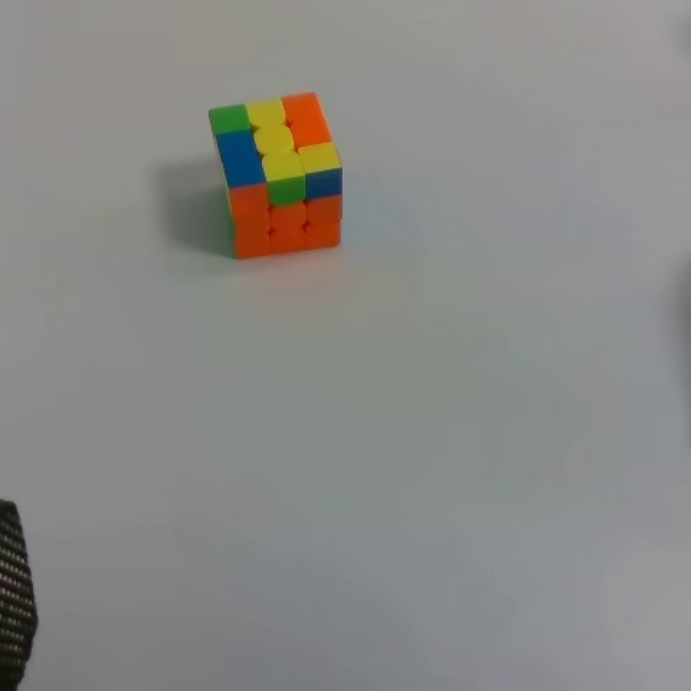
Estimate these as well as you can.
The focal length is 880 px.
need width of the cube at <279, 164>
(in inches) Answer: About 2.2 inches.
